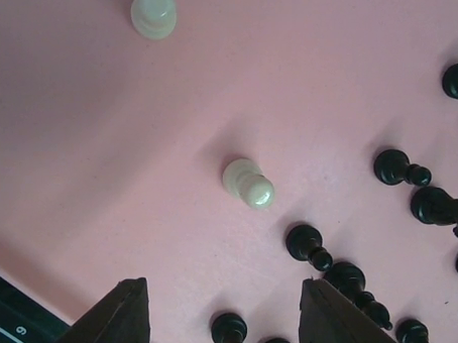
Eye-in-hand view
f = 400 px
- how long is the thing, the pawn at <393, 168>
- 2.3 centimeters
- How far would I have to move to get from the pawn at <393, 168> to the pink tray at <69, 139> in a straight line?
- 13.0 centimeters
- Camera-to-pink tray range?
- 14.4 centimeters
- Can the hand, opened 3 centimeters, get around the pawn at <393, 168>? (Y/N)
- Y
